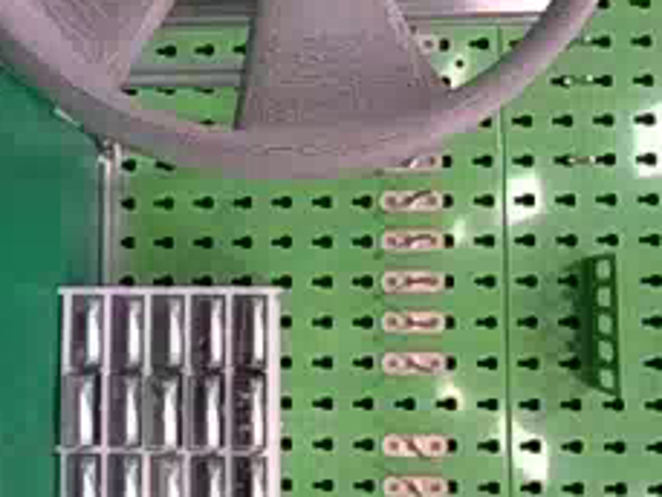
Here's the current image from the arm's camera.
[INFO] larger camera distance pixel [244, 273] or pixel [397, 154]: pixel [244, 273]
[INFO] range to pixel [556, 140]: 31.6 inches
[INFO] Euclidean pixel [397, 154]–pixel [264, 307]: 15.9 inches
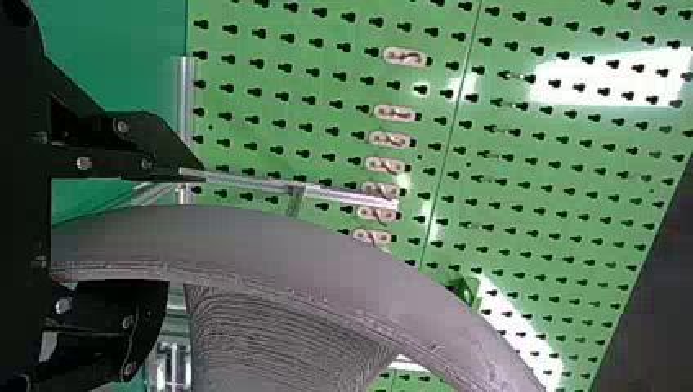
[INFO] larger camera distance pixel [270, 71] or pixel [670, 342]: pixel [670, 342]
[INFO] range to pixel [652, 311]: 35.6 inches
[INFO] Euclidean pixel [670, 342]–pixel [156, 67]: 53.3 inches
